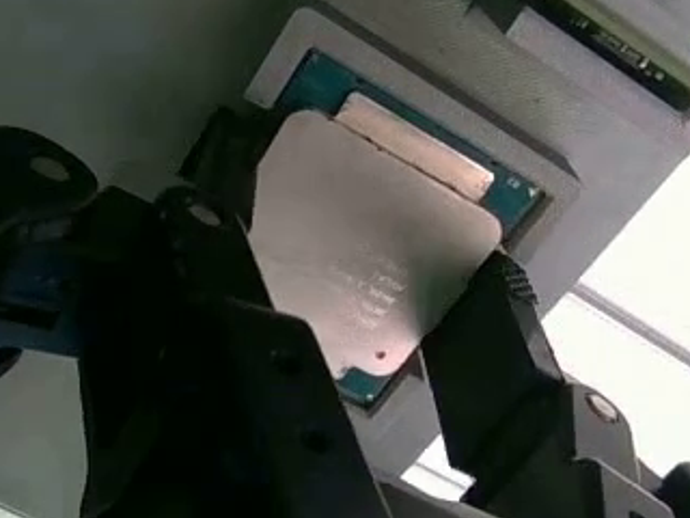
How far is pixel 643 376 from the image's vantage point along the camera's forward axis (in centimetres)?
18.8

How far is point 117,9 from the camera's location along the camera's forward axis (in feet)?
0.464

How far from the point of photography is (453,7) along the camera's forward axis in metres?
0.143

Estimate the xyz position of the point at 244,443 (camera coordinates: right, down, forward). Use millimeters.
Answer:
(-9, 17, 77)

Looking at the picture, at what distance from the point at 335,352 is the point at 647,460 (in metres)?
0.089

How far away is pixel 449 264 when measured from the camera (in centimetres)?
15.0

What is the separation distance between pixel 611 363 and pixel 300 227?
0.268 ft

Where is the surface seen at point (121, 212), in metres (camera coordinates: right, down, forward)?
(-0.030, -0.006, 0.115)

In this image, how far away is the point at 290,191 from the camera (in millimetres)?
142

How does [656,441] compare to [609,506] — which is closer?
[609,506]

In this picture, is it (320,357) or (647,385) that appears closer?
(320,357)

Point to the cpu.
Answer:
(374, 240)

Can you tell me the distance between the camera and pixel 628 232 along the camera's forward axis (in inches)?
6.72

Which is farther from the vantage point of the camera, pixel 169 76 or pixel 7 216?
pixel 169 76

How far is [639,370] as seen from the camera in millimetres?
188

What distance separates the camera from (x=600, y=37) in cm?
12.5

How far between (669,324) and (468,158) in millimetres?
68

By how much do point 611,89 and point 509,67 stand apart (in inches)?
0.99
